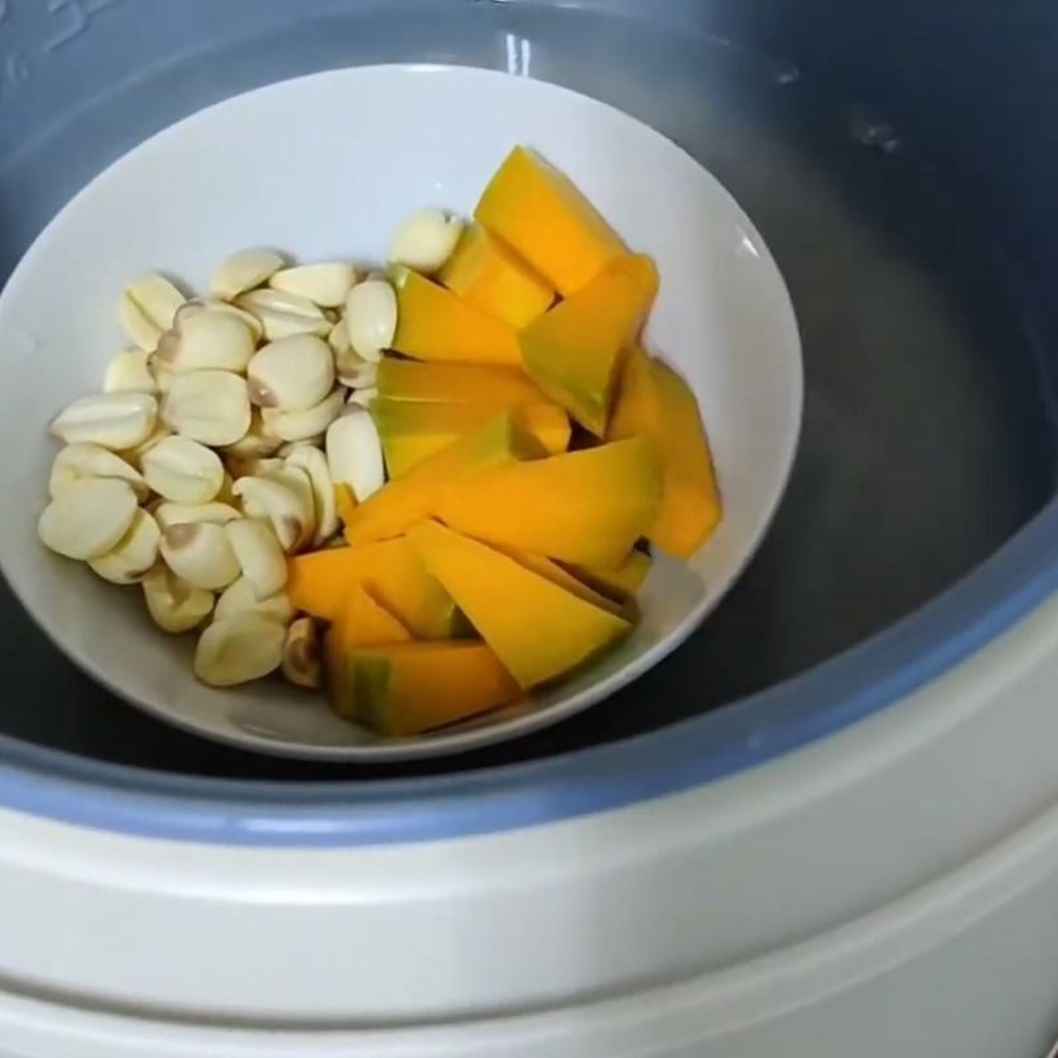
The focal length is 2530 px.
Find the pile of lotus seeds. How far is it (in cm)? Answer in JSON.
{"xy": [233, 443], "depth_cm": 49.5}
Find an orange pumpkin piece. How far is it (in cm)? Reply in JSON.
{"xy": [564, 504], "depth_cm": 46.1}
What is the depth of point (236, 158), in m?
0.528
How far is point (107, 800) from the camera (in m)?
0.367
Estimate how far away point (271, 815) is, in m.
0.363
